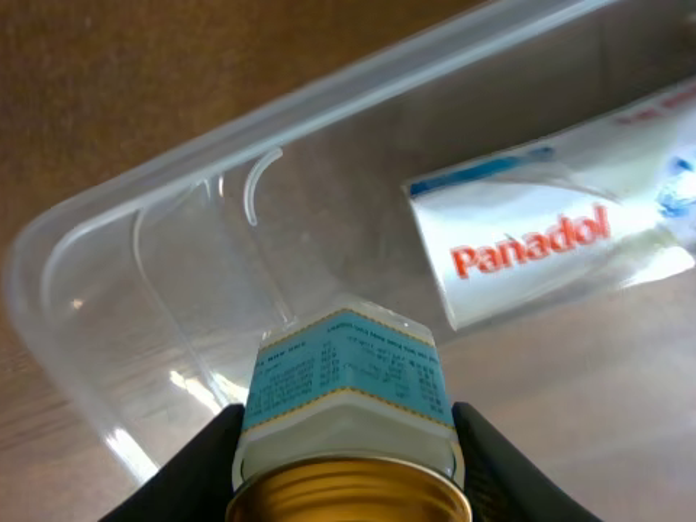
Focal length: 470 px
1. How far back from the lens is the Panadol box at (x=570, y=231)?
0.143 m
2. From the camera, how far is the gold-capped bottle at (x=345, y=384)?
0.078 m
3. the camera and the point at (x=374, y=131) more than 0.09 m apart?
Yes
